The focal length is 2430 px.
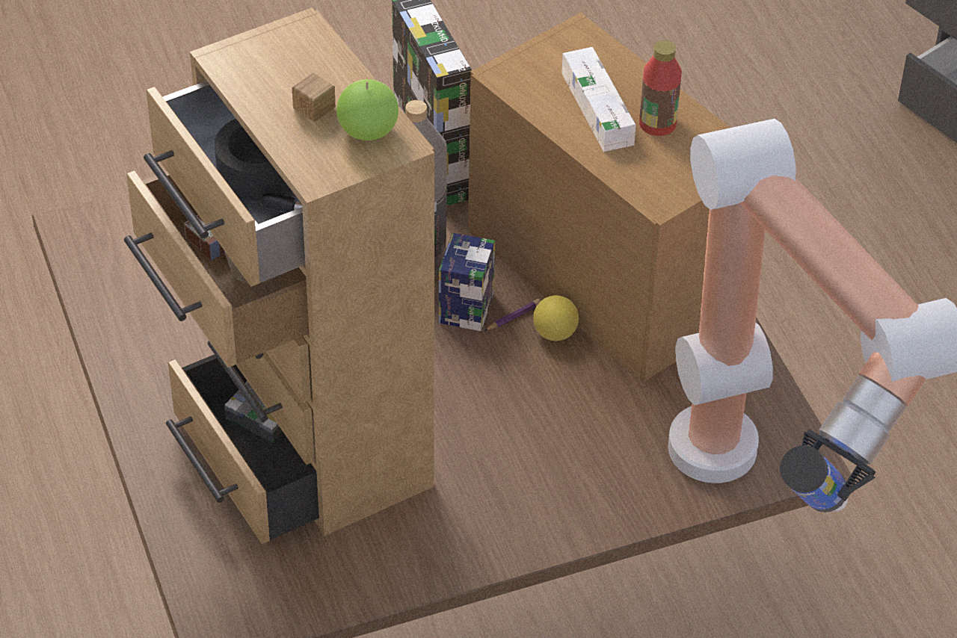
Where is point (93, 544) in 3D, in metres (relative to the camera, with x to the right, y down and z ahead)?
(-0.683, 0.401, 4.298)

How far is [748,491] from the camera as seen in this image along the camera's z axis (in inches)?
133.29

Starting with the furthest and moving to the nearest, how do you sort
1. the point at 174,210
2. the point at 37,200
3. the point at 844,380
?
the point at 37,200 → the point at 844,380 → the point at 174,210

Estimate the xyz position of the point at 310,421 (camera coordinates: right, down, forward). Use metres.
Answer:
(-0.219, 0.134, 3.169)

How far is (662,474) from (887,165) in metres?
1.776

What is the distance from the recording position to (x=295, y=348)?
3.071 m

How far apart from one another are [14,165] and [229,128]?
2.012m

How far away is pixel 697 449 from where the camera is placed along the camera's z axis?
3390 mm

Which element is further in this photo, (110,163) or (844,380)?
(110,163)

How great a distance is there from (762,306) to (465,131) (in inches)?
48.37

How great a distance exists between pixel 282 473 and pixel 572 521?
0.409 meters

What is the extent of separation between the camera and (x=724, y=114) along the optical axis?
5.092 m

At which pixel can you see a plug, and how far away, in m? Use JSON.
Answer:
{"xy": [280, 202], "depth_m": 3.001}

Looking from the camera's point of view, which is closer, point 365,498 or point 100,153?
point 365,498

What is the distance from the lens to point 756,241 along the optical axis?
310.6 centimetres

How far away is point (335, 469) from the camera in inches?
127.29

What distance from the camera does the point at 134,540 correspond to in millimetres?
4306

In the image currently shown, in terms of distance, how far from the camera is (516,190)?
3.548 metres
